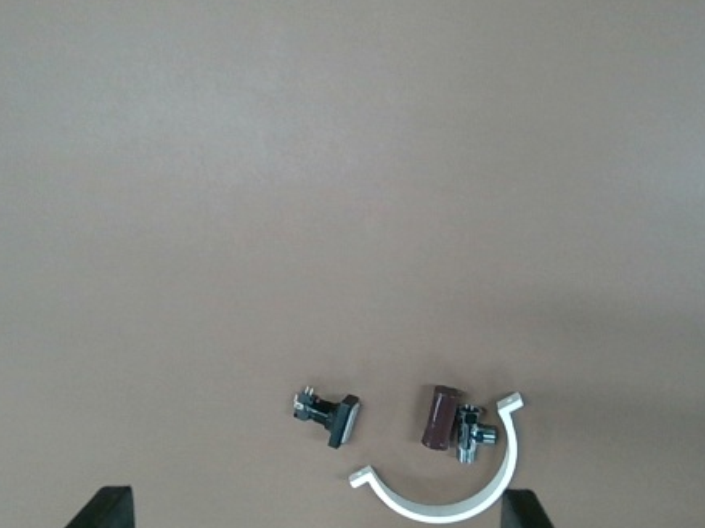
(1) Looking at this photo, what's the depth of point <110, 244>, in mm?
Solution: 661 mm
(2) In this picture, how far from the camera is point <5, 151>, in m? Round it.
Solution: 0.66 m
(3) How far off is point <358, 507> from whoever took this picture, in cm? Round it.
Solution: 67 cm
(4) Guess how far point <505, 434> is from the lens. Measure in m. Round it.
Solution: 0.64 m
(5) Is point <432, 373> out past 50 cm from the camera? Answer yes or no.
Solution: yes
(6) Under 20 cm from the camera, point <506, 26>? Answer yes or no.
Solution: no
